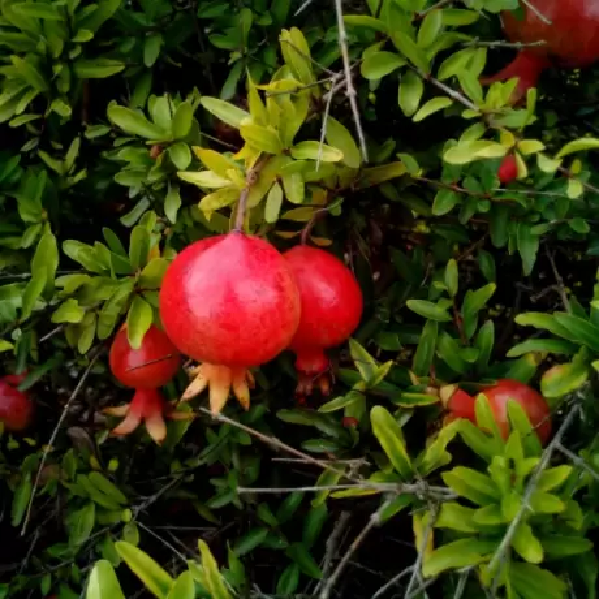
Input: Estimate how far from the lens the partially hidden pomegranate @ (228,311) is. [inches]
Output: Approximately 22.0in.
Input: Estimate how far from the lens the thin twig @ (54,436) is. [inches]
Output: Approximately 26.0in.
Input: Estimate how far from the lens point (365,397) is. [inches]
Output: Approximately 26.7in.
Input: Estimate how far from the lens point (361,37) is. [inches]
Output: Approximately 26.2in.
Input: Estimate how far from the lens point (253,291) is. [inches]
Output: Approximately 22.1in.
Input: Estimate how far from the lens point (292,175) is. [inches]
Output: Approximately 23.9in.
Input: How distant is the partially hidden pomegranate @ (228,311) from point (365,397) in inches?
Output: About 5.6in, straight-line.
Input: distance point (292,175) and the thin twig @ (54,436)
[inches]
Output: Roughly 7.1in.
